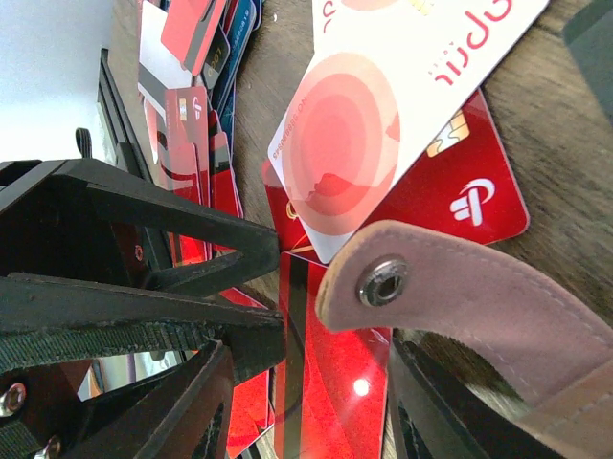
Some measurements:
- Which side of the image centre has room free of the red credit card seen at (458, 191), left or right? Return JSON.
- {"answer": "left"}
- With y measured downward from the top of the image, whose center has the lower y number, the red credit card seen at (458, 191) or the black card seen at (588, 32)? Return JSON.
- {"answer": "the black card"}
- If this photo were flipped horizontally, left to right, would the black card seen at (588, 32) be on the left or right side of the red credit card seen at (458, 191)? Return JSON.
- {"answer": "left"}
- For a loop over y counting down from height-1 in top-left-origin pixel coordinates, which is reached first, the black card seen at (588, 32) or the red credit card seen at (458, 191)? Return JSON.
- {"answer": "the red credit card"}
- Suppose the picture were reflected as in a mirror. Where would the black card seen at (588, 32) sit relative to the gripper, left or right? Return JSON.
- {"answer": "left"}
